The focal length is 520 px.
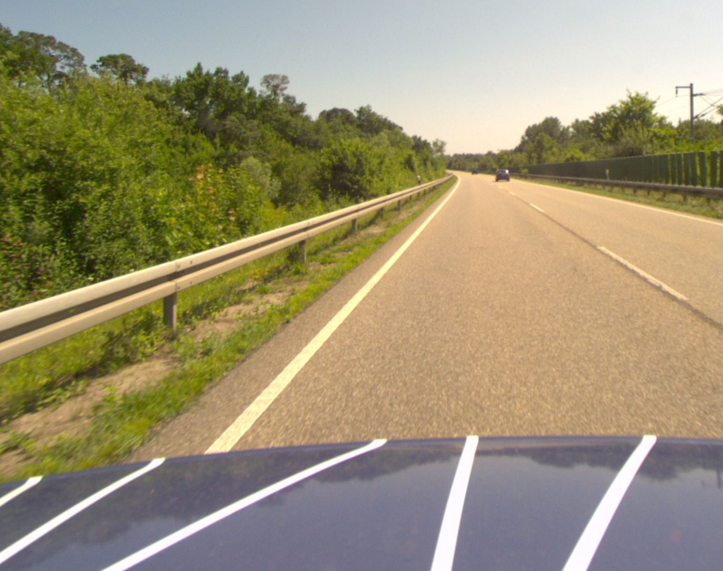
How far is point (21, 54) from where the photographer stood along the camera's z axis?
4480 cm

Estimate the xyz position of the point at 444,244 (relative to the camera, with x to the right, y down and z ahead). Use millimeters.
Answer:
(1881, -873, 11486)

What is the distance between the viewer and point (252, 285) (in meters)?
9.17

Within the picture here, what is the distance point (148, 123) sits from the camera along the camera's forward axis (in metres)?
9.57

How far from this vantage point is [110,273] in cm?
904

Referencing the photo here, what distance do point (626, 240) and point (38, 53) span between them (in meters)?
50.5

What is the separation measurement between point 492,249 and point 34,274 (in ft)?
24.1

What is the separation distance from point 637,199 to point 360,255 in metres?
16.0

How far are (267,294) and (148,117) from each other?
397cm

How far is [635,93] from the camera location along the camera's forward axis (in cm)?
3279

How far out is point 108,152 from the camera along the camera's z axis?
8357 mm

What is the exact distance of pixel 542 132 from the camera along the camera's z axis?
2827 inches

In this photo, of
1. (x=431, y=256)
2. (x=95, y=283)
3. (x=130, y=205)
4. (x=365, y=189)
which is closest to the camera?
(x=95, y=283)

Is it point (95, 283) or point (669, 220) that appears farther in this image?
point (669, 220)

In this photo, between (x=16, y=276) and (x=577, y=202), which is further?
(x=577, y=202)

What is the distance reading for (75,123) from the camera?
9049mm

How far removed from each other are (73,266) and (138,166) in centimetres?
249

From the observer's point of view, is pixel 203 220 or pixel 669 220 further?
pixel 669 220

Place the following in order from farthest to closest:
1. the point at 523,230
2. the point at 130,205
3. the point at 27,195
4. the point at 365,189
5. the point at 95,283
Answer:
1. the point at 365,189
2. the point at 523,230
3. the point at 130,205
4. the point at 95,283
5. the point at 27,195

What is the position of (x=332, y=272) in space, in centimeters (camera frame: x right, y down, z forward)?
(-41, -26, 951)

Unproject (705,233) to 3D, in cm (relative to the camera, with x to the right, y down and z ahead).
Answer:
(812, -108, 1103)

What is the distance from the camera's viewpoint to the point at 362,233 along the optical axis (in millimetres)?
14802

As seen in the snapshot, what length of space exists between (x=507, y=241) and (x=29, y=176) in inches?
336
